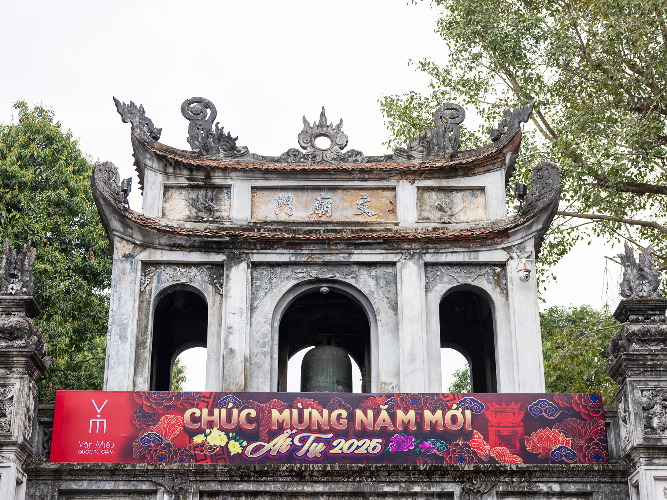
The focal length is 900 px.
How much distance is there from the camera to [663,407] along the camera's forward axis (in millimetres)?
11031

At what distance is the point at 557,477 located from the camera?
11.2 m

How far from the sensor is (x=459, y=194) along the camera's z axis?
1515 cm

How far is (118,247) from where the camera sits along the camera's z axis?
562 inches

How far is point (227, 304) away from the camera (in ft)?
45.5

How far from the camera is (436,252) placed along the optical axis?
47.1 feet

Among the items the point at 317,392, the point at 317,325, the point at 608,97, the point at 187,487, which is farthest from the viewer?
the point at 608,97

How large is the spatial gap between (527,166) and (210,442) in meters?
11.7

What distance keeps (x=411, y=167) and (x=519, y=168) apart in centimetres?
671

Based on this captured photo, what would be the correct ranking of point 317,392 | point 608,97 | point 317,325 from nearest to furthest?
point 317,392, point 317,325, point 608,97

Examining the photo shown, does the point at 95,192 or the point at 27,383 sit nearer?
the point at 27,383

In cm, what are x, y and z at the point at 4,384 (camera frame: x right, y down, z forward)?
(-401, 164, 1100)

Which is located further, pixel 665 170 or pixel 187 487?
pixel 665 170

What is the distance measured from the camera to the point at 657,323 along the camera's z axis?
11422mm

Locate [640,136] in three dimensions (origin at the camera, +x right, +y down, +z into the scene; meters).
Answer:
(6.04, -2.23, 17.82)

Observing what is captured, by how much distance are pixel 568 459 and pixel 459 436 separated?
1.39 metres

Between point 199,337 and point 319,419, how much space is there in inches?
195

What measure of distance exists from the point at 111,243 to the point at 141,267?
0.75m

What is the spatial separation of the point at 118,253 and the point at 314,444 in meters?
4.79

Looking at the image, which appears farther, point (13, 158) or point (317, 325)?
point (13, 158)

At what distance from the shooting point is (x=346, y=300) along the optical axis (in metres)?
15.8

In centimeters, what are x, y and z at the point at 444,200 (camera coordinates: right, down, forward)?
(186, -82, 1510)

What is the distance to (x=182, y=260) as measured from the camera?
14268 mm
